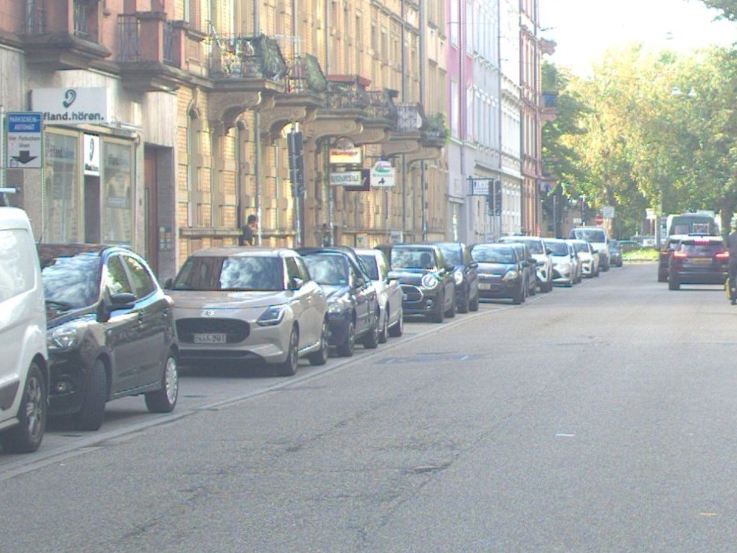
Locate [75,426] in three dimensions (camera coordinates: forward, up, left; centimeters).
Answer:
(2190, -121, 236)

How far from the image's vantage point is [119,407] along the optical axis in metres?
21.9

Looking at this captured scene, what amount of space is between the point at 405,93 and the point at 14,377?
5969cm

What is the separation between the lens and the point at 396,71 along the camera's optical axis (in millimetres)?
75374

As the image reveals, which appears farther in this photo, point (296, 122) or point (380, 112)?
point (380, 112)

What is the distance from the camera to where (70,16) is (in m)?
38.2

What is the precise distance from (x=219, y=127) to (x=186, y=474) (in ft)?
111

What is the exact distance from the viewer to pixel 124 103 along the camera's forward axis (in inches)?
1494

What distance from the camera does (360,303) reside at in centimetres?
3585

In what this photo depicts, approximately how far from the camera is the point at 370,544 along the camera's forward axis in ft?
43.1

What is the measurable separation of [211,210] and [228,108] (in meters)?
2.60

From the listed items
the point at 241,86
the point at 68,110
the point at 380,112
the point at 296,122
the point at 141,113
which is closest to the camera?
the point at 68,110

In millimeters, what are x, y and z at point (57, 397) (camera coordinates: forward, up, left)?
(19666, -872, 2246)

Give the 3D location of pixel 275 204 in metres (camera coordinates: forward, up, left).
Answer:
(56.13, 1.47, 1.93)

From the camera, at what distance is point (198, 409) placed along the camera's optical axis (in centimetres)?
2425

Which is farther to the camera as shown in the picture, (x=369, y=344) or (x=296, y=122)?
(x=296, y=122)

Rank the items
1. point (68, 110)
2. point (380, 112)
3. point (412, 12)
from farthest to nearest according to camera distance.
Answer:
1. point (412, 12)
2. point (380, 112)
3. point (68, 110)

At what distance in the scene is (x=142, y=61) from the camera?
142 feet

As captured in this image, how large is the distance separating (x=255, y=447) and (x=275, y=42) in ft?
110

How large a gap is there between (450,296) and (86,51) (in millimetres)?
12614

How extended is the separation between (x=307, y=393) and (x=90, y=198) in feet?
50.3

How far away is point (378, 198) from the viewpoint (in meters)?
72.0
